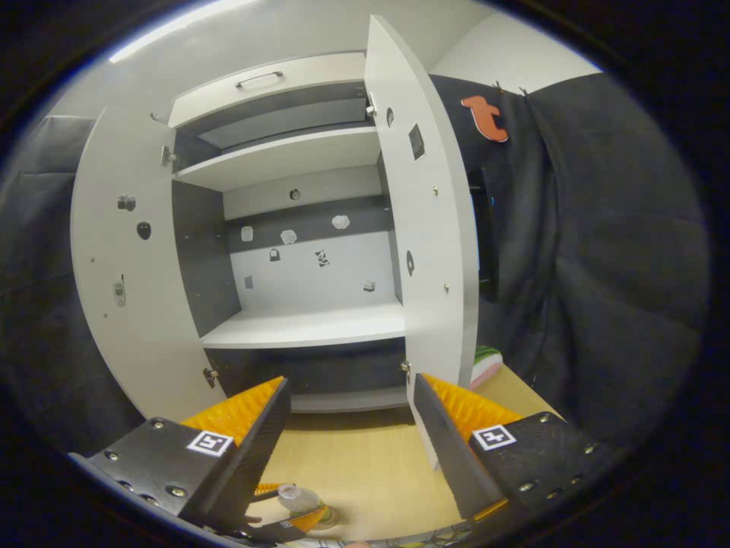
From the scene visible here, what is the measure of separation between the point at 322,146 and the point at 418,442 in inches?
31.28

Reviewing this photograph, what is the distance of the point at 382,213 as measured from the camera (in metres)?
0.689

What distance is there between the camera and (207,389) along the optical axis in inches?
16.30

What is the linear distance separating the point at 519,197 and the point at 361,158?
2.209ft

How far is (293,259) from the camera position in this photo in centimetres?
70.4

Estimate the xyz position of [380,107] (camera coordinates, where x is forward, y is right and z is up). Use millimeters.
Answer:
(321, 33, 318)

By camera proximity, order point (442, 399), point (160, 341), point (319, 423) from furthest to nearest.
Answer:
point (319, 423), point (160, 341), point (442, 399)

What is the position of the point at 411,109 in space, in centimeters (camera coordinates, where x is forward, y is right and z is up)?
(20.1, 5.4, 19.9)

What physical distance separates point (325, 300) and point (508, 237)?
740 mm

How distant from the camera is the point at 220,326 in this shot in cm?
57.4

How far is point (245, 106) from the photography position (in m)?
0.387

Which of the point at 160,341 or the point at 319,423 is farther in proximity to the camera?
the point at 319,423

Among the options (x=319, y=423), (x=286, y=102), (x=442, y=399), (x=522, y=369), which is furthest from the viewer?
(x=522, y=369)

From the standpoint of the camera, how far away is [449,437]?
7.6cm

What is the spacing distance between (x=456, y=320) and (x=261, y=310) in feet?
2.137

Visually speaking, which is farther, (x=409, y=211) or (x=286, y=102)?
(x=286, y=102)

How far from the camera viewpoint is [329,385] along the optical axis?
0.634 meters

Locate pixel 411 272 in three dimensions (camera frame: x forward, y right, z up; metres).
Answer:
(0.361, 0.069, 0.002)

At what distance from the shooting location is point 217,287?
0.590 metres

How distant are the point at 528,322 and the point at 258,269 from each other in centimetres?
115.5

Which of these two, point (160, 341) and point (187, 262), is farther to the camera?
point (187, 262)

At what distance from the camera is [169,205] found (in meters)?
0.370

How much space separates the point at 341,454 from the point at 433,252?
0.550 metres
